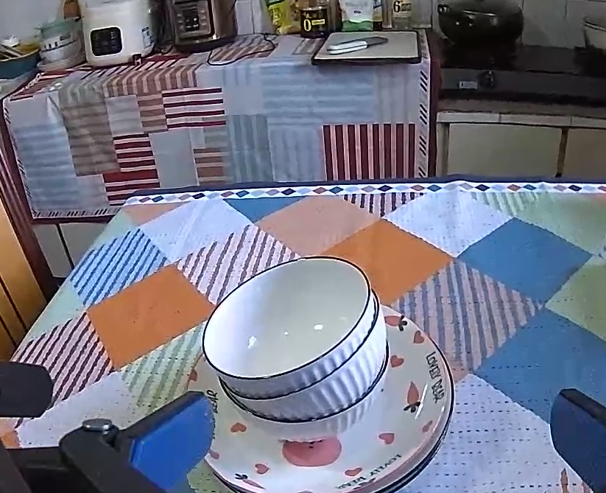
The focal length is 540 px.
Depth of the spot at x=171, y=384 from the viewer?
The distance from the camera to the spot at x=171, y=384 is 492 millimetres.
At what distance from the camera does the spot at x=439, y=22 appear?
In camera coordinates, the spot at x=439, y=22 has a depth of 1503 millimetres.
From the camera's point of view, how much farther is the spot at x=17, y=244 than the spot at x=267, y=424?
The depth of the spot at x=17, y=244 minus the depth of the spot at x=267, y=424 comes out to 426 millimetres.
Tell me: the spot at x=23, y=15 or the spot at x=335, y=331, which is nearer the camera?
In this photo, of the spot at x=23, y=15 and the spot at x=335, y=331, the one closer to the camera is the spot at x=335, y=331.
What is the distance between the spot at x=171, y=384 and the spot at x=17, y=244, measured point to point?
A straight line from the spot at x=171, y=384 to the spot at x=17, y=244 would be 439 millimetres long.
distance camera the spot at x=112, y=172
The camera's distance to the spot at x=112, y=172 comes out to 1633 millimetres.
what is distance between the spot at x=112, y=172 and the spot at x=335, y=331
Going straight from the spot at x=112, y=172 to the spot at x=335, y=331 covers 1471 millimetres.
